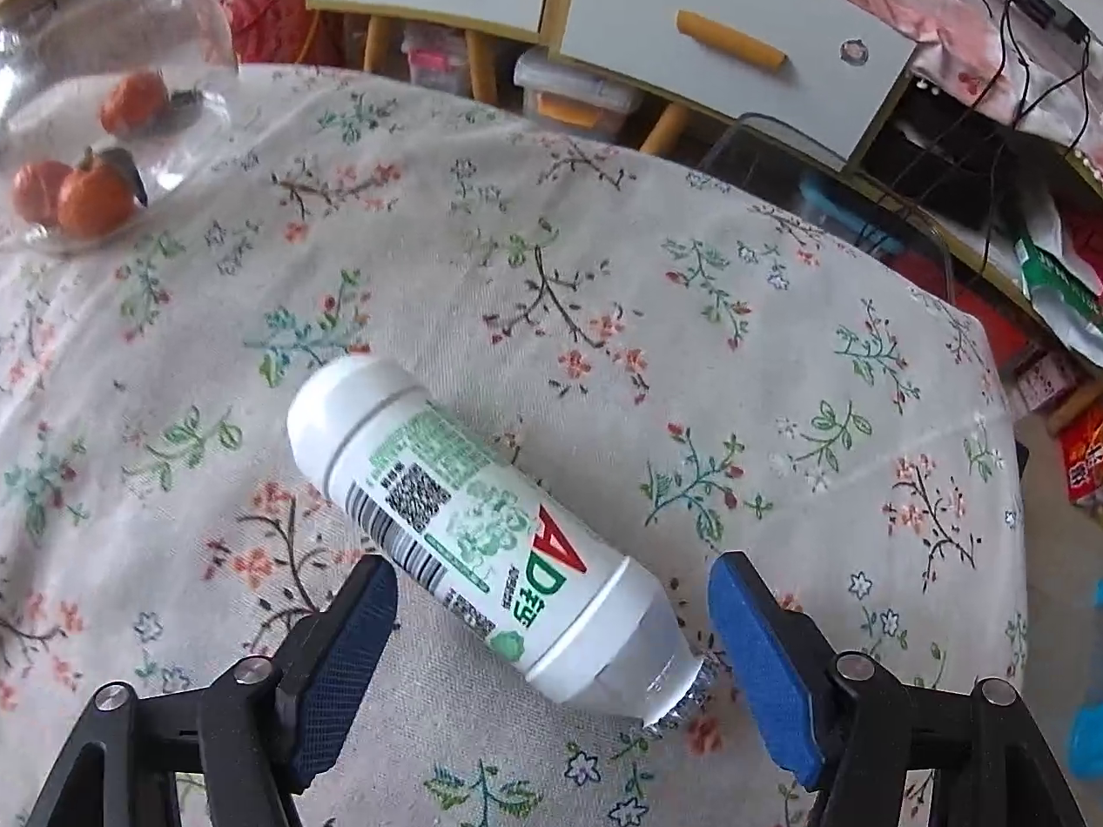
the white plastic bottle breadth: 3.2 centimetres
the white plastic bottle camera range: 10.5 centimetres
